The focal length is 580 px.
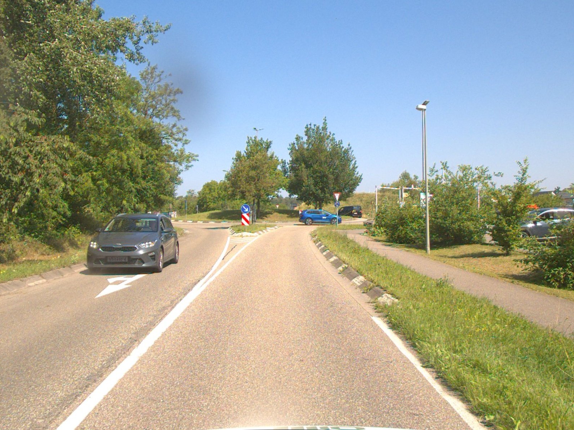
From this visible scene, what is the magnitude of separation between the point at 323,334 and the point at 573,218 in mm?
8698

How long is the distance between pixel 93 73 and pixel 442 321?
16.1m

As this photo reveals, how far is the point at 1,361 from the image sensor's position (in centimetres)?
590

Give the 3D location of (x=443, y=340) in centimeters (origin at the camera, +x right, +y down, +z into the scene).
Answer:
(172, 132, 638)

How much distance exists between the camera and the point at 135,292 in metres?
10.8

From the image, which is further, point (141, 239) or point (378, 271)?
point (141, 239)

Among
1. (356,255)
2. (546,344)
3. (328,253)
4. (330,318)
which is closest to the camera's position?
(546,344)

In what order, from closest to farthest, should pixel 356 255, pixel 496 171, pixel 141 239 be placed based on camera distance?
pixel 141 239, pixel 356 255, pixel 496 171

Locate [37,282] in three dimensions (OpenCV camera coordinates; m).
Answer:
(-5.29, 1.36, 12.30)

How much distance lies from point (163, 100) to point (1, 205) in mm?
28428

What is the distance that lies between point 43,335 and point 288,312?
11.5 feet

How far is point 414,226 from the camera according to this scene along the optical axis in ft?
112

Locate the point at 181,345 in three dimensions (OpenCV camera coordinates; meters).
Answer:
(-1.21, 1.42, 6.63)

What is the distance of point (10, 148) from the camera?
14862 millimetres

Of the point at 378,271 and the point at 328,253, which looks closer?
the point at 378,271

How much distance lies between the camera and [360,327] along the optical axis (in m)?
7.76

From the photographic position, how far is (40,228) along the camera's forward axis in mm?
25642

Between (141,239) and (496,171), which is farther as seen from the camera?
(496,171)

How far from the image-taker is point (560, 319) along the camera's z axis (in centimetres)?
909

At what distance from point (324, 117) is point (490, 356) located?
225 feet

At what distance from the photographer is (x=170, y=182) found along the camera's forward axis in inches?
2131

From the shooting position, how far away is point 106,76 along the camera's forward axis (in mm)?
19647

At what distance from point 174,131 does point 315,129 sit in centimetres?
3182
